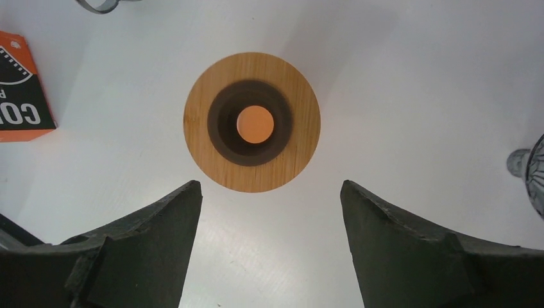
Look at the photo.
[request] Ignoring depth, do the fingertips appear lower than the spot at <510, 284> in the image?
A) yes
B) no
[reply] B
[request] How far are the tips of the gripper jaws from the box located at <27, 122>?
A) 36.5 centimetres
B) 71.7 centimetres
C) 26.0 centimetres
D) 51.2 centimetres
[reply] A
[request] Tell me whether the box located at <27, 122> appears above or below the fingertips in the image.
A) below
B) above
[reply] B
